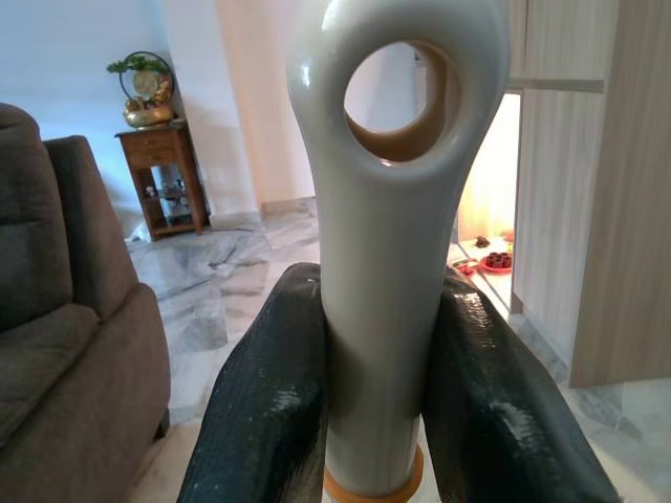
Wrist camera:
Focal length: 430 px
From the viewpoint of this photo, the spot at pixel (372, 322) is 6.7 centimeters away.
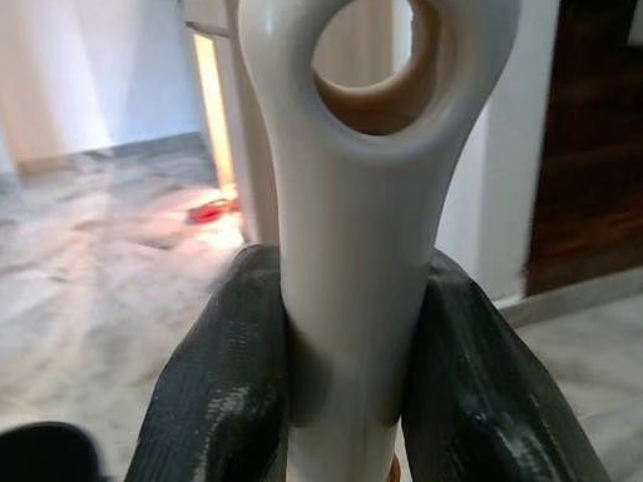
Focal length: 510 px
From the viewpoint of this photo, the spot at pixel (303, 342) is 7.0 centimeters away.
